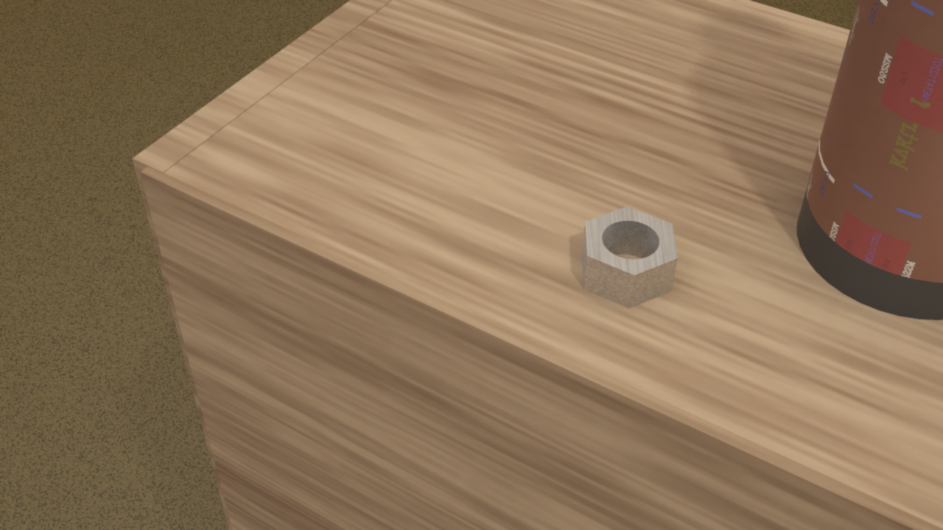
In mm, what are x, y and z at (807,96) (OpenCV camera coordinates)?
(120, -60, 396)

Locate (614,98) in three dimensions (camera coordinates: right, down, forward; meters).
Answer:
(0.051, -0.059, 0.395)

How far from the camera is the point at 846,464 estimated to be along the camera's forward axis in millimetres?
280

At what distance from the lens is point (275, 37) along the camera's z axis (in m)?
1.38

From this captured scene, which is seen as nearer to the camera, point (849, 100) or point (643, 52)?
point (849, 100)

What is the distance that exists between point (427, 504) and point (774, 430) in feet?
0.48

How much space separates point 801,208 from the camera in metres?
0.34

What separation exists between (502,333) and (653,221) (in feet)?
0.19

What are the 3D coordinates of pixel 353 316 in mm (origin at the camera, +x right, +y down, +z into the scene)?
(-37, 16, 345)

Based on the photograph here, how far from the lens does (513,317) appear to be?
1.038ft

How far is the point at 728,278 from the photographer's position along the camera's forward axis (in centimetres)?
32.8

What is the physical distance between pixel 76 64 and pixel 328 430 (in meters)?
1.07

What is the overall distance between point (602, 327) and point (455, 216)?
63 mm

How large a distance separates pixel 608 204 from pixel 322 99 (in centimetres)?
11.2

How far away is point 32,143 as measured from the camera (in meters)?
1.22

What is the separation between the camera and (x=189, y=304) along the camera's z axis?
399mm

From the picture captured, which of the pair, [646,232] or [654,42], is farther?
[654,42]

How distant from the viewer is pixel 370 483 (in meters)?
0.41

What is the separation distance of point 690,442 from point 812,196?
87 mm

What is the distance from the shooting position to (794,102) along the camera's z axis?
1.290ft

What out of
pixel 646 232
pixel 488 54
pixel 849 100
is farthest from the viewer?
pixel 488 54

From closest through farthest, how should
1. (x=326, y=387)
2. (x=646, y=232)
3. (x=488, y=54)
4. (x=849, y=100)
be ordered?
(x=849, y=100), (x=646, y=232), (x=326, y=387), (x=488, y=54)
